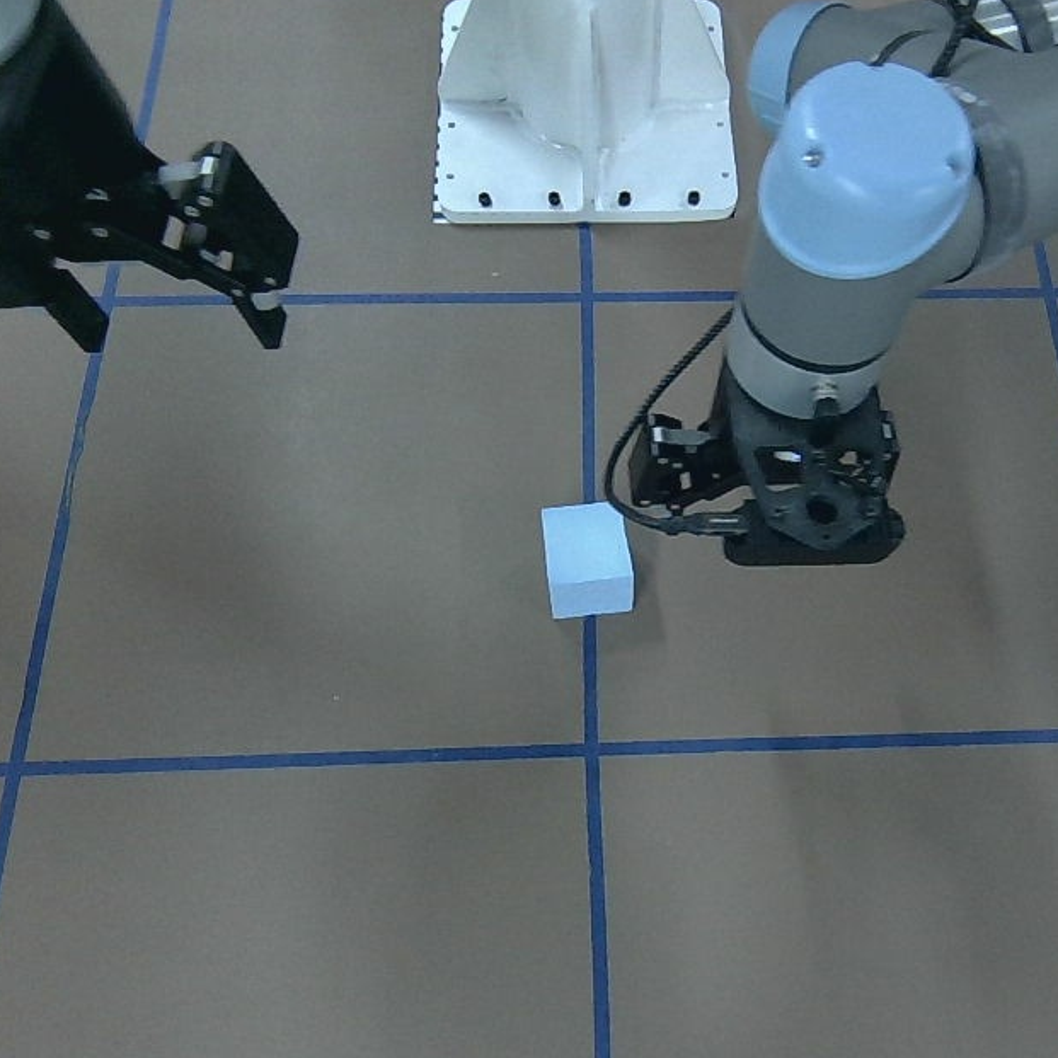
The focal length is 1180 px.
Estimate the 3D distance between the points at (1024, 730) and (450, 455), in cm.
48.4
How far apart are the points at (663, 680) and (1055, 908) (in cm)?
31.3
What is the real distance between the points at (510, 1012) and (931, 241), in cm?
54.7
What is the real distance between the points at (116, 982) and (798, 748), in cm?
47.6
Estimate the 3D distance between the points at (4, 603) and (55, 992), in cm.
28.6
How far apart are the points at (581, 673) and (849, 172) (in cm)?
49.0
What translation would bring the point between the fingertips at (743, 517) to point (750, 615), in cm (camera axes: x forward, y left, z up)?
14.7, -1.4, -6.3
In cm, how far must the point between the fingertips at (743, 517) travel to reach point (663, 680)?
17.0
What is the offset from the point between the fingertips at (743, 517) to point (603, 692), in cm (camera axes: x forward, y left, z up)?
11.6, 9.4, -11.8
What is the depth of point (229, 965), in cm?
76.1
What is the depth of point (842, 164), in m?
0.433
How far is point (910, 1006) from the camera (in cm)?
77.5
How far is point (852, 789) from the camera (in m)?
0.833
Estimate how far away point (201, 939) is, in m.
0.772
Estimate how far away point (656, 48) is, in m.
0.992
